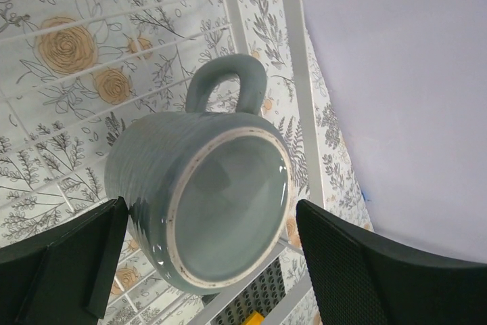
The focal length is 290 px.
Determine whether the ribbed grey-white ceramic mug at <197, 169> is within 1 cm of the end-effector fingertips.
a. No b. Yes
a
